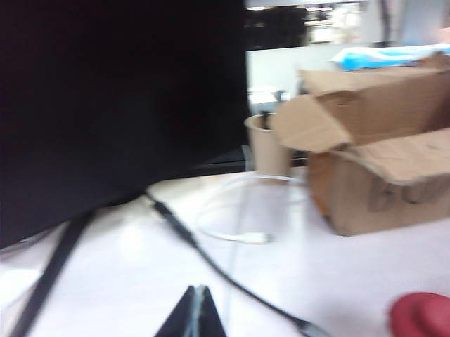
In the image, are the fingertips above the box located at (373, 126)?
no
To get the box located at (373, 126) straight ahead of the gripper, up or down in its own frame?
down
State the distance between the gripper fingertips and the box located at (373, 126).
around 376 millimeters
